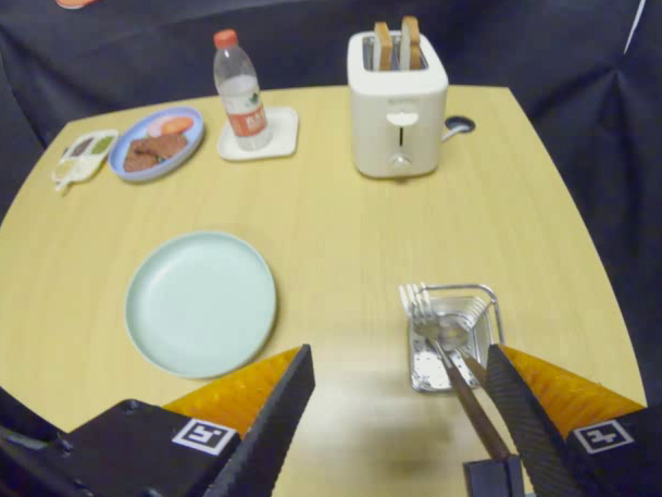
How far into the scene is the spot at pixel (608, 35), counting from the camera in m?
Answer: Its depth is about 0.484 m.
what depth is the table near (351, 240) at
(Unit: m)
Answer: Somewhere near 0.439 m.
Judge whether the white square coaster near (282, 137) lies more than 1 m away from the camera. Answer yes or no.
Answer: No
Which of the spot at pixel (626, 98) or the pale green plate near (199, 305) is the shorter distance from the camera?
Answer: The pale green plate near (199, 305) is nearer.
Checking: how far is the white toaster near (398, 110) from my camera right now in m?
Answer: 0.375 m.
